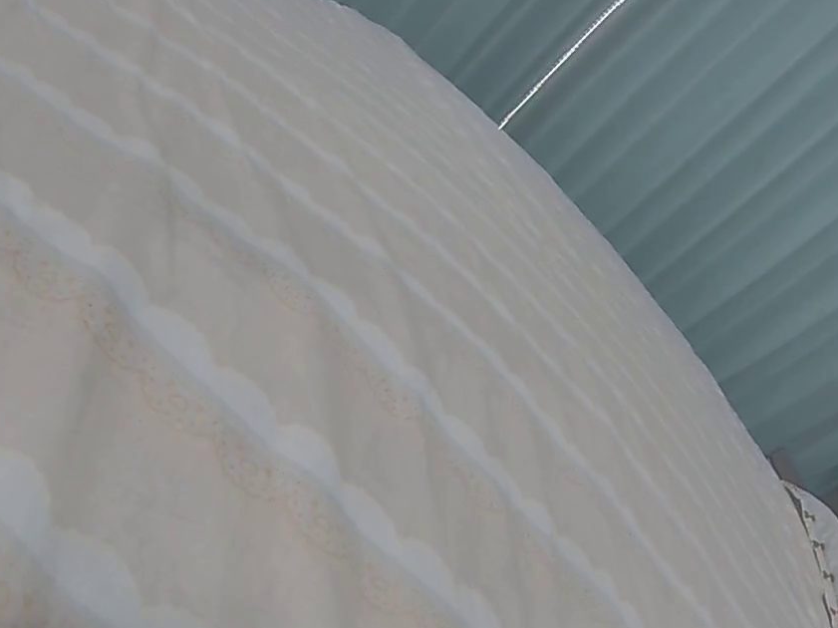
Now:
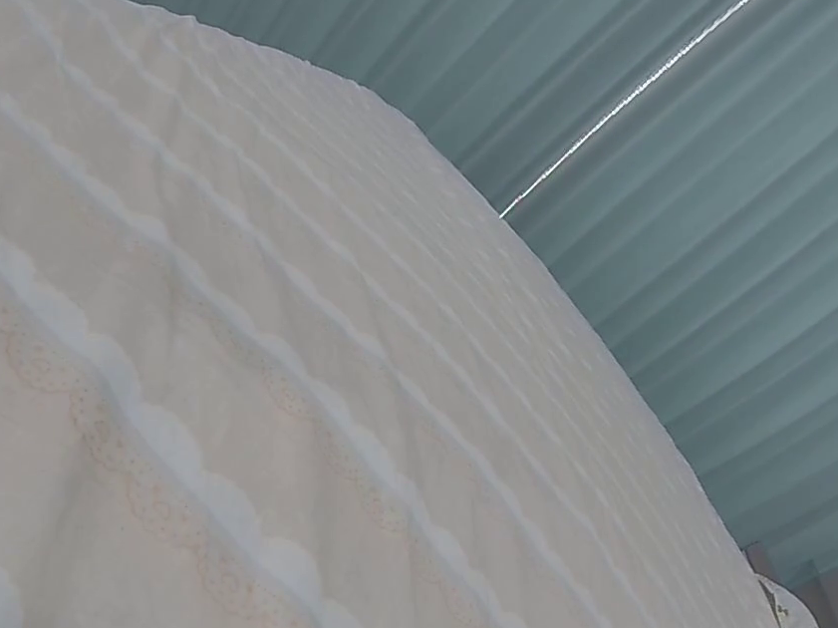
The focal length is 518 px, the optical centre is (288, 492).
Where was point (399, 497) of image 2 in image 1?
[411, 388]
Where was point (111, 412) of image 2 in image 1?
[119, 315]
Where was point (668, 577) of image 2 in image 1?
[690, 475]
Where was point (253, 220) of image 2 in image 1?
[243, 136]
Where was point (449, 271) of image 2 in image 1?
[448, 178]
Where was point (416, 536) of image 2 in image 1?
[430, 424]
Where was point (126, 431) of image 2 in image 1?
[136, 332]
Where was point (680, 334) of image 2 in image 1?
[692, 238]
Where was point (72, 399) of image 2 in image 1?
[81, 306]
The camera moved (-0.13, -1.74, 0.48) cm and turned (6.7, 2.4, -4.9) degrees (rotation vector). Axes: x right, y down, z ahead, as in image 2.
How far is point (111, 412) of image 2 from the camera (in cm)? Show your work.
Same point in image 1: (119, 315)
Lens distortion: too large to triangulate
Depth by eye ≈ 15.3 cm
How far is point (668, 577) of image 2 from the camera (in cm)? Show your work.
Same point in image 1: (690, 475)
Lens distortion: too large to triangulate
Depth by eye ≈ 46.6 cm
